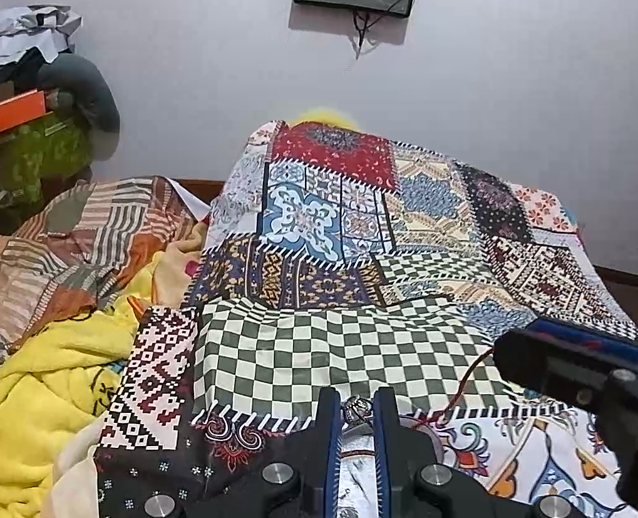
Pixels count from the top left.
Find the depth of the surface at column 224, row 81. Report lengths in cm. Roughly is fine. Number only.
133
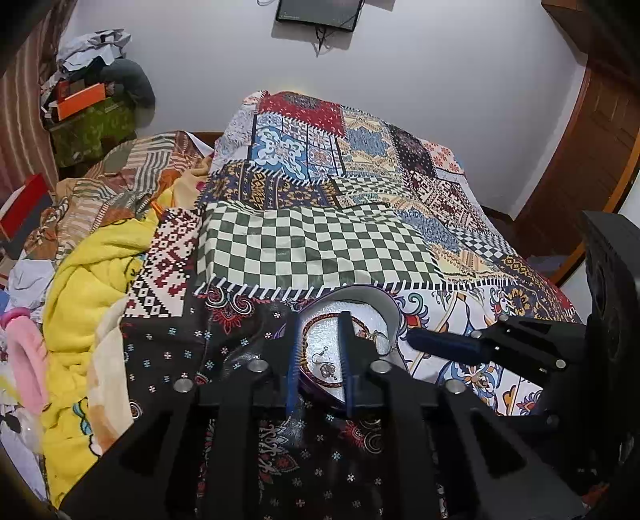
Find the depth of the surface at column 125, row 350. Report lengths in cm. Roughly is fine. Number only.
15
